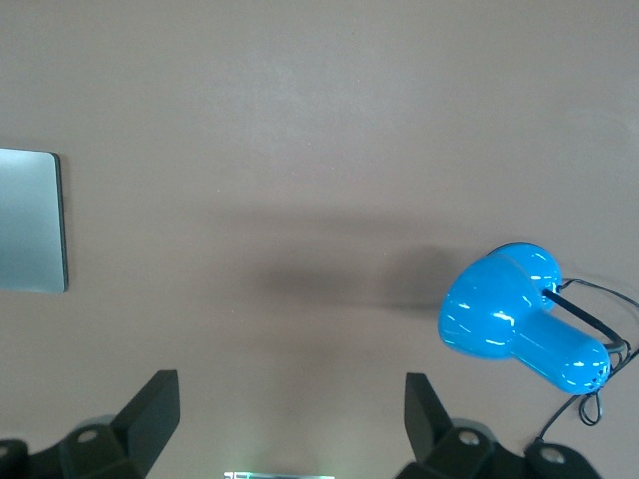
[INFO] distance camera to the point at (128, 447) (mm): 112
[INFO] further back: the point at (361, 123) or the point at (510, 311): point at (361, 123)
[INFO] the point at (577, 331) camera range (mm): 332
